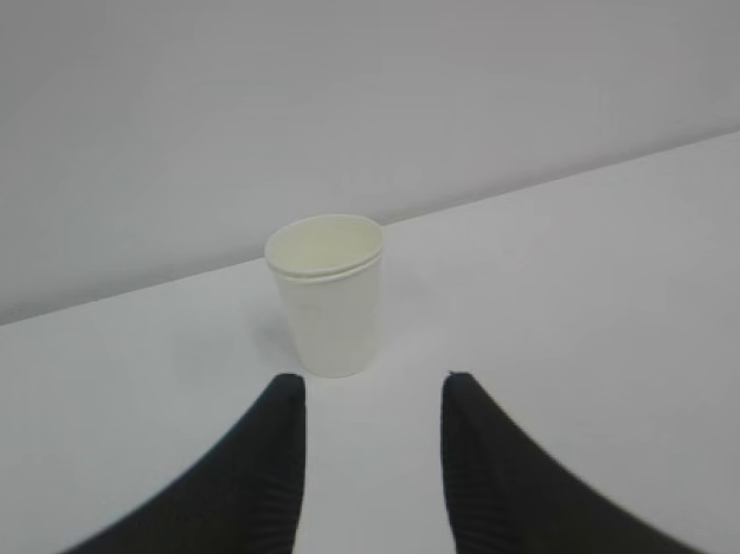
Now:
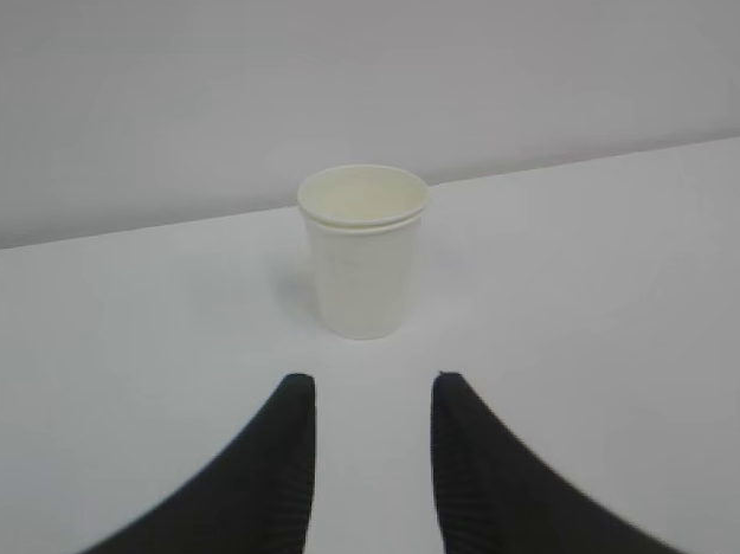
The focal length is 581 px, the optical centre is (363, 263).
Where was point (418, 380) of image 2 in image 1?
[395, 410]
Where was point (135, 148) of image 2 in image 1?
[111, 221]
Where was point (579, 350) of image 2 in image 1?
[541, 364]
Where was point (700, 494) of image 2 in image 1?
[657, 484]
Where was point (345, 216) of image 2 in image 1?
[312, 264]
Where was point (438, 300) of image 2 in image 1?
[409, 331]
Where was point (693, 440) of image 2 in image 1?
[648, 436]
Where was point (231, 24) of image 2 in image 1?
[190, 99]
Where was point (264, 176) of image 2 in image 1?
[236, 233]
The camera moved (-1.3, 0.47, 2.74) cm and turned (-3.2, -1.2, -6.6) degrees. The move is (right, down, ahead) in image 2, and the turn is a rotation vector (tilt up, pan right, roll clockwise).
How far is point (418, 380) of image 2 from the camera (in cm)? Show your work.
Match in image 1: (395, 410)
Lens distortion: small
With the camera's turn undone = (395, 410) rotated by (3.2, 1.2, 6.6) degrees = (392, 379)
Disparity in x = 392 - 418 = -26 px
Pixels from centre = 392 - 363 = 29 px
Depth = (focal length · move right - pixels from centre · move ahead) / disparity = (581 · (-1.3) - 29 · 2.74) / (-26) = (-755.3 - 79.46) / (-26) = -834.76 / (-26) = 32.1 cm
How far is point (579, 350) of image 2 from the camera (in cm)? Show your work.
Match in image 1: (541, 364)
Lens distortion: small
With the camera's turn undone = (541, 364) rotated by (3.2, 1.2, 6.6) degrees = (542, 352)
Disparity in x = 542 - 579 = -37 px
Pixels from centre = 542 - 363 = 179 px
Depth = (focal length · move right - pixels from centre · move ahead) / disparity = (581 · (-1.3) - 179 · 2.74) / (-37) = (-755.3 - 490.46) / (-37) = -1245.76 / (-37) = 33.7 cm
